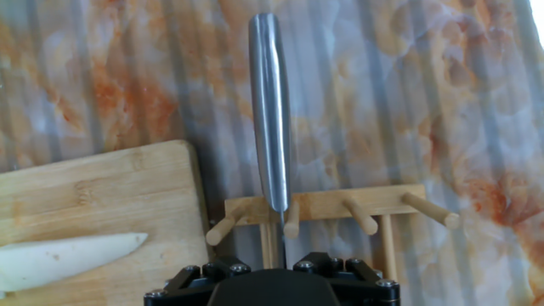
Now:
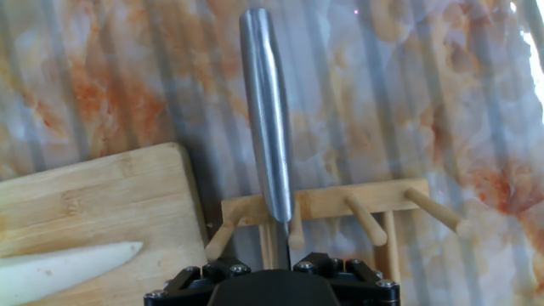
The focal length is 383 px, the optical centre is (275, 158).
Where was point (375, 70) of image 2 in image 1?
[376, 80]
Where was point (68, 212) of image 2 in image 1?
[79, 202]
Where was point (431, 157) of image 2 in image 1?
[428, 165]
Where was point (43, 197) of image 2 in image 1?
[57, 186]
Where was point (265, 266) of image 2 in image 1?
[265, 266]
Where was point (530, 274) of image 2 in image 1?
[526, 287]
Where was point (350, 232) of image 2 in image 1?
[348, 235]
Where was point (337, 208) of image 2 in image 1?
[335, 210]
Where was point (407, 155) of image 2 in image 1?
[405, 163]
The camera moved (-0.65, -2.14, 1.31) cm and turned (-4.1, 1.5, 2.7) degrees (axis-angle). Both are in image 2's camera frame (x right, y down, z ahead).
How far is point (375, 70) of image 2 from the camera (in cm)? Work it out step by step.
Same point in image 1: (376, 80)
Lens distortion: small
Without the rotation = (376, 80) rotated by (4.1, -1.5, -2.7) degrees = (363, 47)
Shift in y = 47 - 70 = -23 px
Pixels from centre = 47 - 158 = -111 px
Depth = (focal length · move down - pixels from centre · move ahead) / shift = (383 · (-2.14) - (-111) · 1.31) / (-23) = (-819.62 - (-145.41)) / (-23) = -674.21 / (-23) = 29.3 cm
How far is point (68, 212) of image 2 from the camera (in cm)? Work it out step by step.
Same point in image 1: (79, 202)
Lens distortion: small
Without the rotation = (79, 202) rotated by (4.1, -1.5, -2.7) degrees = (69, 184)
Shift in y = 184 - 212 = -28 px
Pixels from centre = 184 - 158 = 26 px
Depth = (focal length · move down - pixels from centre · move ahead) / shift = (383 · (-2.14) - 26 · 1.31) / (-28) = (-819.62 - 34.06) / (-28) = -853.68 / (-28) = 30.5 cm
